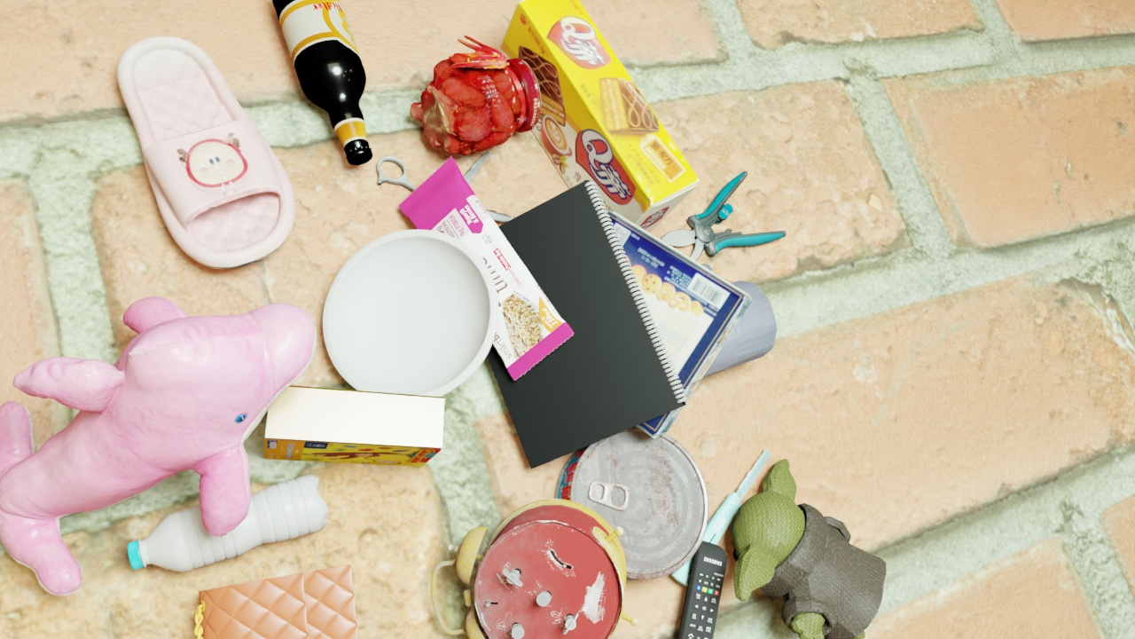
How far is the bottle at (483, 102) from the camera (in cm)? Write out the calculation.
Edge pixels: (411, 105), (540, 105)
True size across the line of sight ≈ 12.2 cm
Size in the image = 540 − 411 = 129 px
Focal length ≈ 810 px
Distance = focal length × true size ÷ size in the image = 810 × 12.2 ÷ 129 = 76.6 cm
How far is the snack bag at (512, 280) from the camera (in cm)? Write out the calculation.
Edge pixels: (421, 183), (544, 358)
True size across the line of sight ≈ 18.7 cm
Size in the image = √((544 − 421)² + (358 − 183)²) = 214 px
Distance = focal length × true size ÷ size in the image = 810 × 18.7 ÷ 214 = 70.8 cm
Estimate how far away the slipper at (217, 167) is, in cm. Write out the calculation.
Edge pixels: (127, 49), (264, 258)
True size across the line of sight ≈ 20.9 cm
Size in the image = √((264 − 127)² + (258 − 49)²) = 250 px
Distance = focal length × true size ÷ size in the image = 810 × 20.9 ÷ 250 = 67.7 cm
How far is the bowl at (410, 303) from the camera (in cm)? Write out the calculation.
Edge pixels: (322, 313), (498, 313)
True size across the line of sight ≈ 14.9 cm
Size in the image = 498 − 322 = 176 px
Distance = focal length × true size ÷ size in the image = 810 × 14.9 ÷ 176 = 68.6 cm
